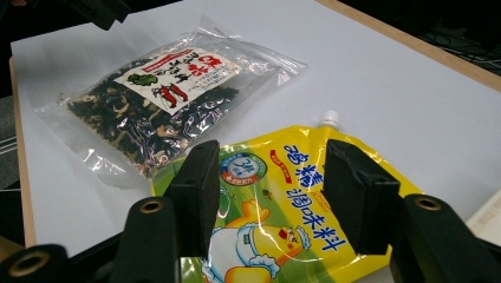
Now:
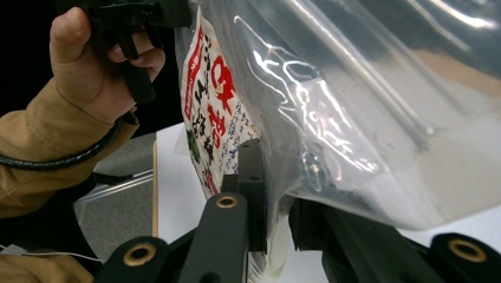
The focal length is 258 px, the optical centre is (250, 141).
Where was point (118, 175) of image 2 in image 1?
out of view
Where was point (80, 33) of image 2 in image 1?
out of view
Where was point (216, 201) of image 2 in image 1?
on the gripper
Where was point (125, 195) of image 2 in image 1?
out of view
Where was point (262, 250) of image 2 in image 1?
on the gripper
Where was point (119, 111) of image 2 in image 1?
out of view
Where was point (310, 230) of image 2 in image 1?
on the gripper
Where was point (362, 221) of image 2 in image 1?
on the gripper
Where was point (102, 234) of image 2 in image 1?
out of view
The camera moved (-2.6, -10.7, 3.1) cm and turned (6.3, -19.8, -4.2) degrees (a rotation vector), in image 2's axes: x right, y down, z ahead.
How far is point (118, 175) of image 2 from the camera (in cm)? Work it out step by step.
Same point in image 1: out of view, so can't triangulate
Depth by eye ≈ 142.5 cm
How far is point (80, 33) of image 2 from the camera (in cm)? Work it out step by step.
Same point in image 1: out of view, so can't triangulate
Depth by eye ≈ 19.3 cm
